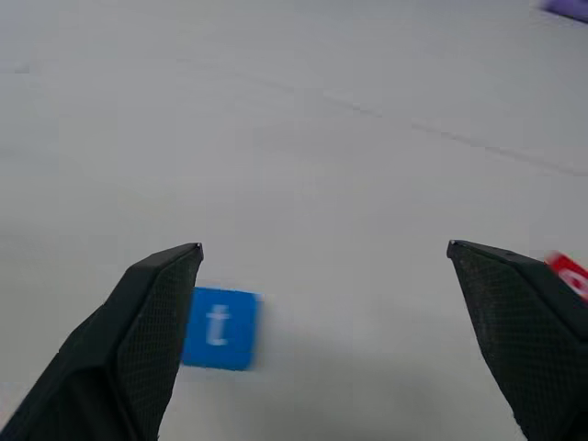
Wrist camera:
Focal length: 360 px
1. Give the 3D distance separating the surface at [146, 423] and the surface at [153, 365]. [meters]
0.010m
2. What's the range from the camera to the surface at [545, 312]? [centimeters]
6.5cm
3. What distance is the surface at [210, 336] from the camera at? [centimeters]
13.2cm
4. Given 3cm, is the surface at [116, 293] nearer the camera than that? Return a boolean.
false
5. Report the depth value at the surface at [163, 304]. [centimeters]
7.5cm
